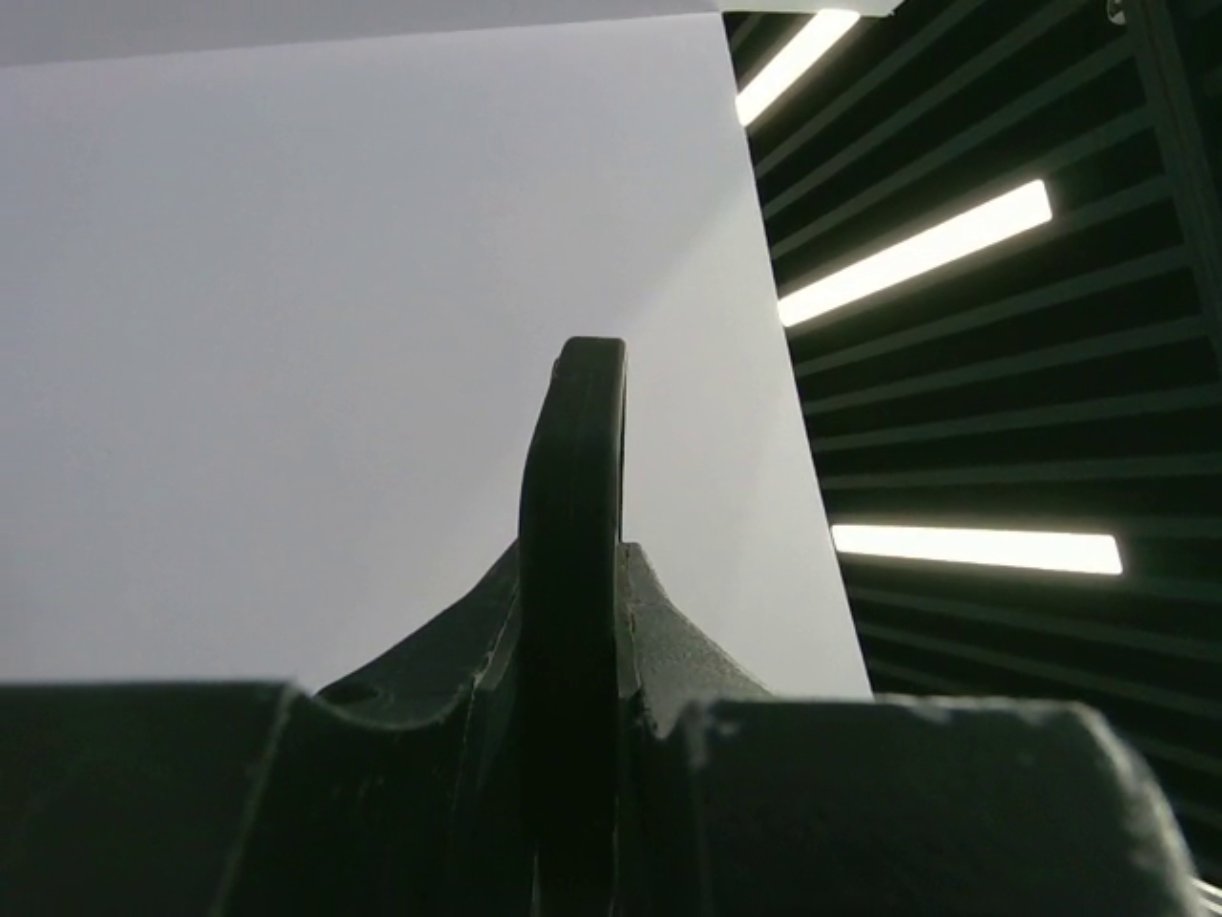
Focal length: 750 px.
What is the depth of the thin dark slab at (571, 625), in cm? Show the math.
Real span: about 1.2 cm
Edge pixels: (520, 624), (616, 626)
Span in the image = sqrt((616 - 520)^2 + (626 - 624)^2) = 96 px
Depth = focal length * real span / span in the image = 750 * 1.2 / 96 = 9.4 cm
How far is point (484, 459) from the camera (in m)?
0.839
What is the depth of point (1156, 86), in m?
1.582
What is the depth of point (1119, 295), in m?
1.791
